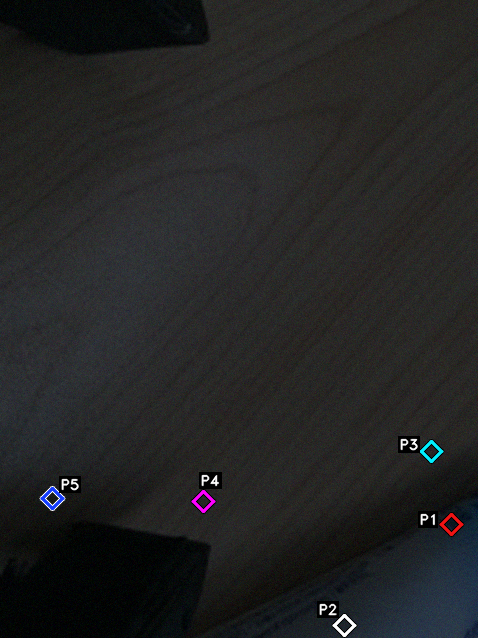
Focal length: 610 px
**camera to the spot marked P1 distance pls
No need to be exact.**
137 mm.

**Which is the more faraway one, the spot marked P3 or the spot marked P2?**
The spot marked P3.

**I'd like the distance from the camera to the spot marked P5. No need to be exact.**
103 mm.

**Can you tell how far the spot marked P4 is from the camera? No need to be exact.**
118 mm.

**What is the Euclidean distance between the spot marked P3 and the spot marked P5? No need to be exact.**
89 mm.

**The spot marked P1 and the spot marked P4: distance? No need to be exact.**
55 mm.

